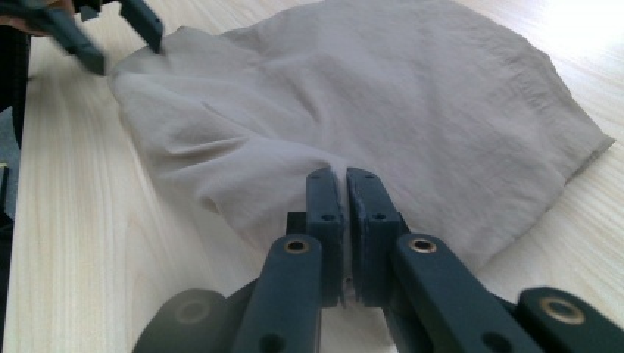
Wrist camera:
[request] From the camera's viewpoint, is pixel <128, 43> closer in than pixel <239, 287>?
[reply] no
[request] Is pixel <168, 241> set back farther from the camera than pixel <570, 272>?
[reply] yes
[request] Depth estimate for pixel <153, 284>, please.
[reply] about 174 mm
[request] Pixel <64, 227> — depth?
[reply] about 205 mm
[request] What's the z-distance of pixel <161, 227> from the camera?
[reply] about 197 mm
